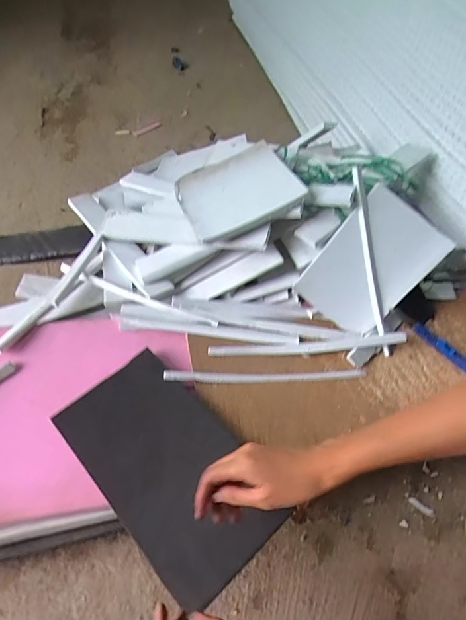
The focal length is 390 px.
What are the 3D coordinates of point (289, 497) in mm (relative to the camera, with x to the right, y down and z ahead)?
(50, 167, 343)

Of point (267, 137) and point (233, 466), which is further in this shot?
point (267, 137)

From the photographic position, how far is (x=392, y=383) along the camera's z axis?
1.826ft

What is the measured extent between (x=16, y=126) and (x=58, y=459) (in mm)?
960

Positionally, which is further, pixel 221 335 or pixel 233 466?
pixel 221 335

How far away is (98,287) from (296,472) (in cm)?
43.5

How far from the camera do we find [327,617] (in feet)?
1.537

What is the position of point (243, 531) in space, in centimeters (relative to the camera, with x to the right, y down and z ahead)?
(1.2, 24.1, 41.9)

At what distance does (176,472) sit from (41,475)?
0.157 meters

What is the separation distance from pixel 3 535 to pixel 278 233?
530 millimetres

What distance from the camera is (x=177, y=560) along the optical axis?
15.90 inches

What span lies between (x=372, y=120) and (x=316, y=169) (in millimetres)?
301

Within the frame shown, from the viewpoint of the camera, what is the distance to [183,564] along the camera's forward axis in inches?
15.84

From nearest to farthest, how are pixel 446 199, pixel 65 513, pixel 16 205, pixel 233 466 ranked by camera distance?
pixel 233 466 → pixel 65 513 → pixel 446 199 → pixel 16 205

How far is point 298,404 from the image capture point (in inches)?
20.73

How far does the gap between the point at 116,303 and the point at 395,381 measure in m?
0.435

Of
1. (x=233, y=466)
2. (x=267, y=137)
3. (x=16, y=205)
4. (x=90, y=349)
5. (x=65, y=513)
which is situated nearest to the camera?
(x=233, y=466)

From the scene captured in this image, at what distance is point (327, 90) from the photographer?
3.189 ft

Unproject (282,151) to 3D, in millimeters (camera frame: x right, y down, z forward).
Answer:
(88, -283, 688)

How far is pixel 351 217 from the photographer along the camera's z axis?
0.593 meters

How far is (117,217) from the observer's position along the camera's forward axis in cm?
67.7

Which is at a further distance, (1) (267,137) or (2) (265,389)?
(1) (267,137)

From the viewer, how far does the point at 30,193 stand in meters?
0.871
